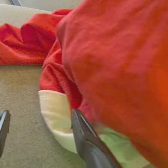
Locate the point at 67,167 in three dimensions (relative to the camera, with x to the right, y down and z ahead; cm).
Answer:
(-1.4, 7.1, 13.0)

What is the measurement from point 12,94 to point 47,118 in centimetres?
5.3

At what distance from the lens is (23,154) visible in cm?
12.7

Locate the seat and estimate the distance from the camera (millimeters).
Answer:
(14,79), 176 millimeters

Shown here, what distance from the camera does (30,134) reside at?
13.9 cm

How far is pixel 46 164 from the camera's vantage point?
0.13m

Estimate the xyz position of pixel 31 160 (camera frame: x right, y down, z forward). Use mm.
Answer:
(-44, 68, 125)

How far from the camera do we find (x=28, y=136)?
0.14 m

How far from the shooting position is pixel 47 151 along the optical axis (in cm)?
13.3

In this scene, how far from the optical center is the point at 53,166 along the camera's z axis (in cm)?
12.7

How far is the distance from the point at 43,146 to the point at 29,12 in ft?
0.85

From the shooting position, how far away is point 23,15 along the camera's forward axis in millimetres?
273

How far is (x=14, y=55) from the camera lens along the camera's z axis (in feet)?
0.60
